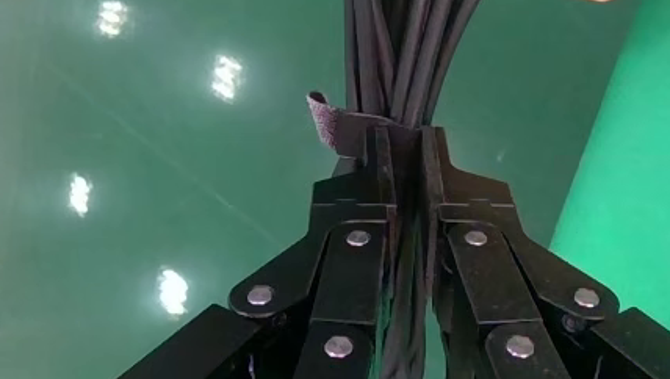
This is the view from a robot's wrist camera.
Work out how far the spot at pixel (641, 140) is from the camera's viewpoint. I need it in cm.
40.6cm
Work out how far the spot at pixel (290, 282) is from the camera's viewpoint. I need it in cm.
11.3cm
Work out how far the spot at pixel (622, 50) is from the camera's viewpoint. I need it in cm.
40.9cm
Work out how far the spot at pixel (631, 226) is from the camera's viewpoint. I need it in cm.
41.4cm
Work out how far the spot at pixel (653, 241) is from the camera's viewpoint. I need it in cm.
40.7cm
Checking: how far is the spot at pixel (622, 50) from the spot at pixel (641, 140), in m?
0.057m
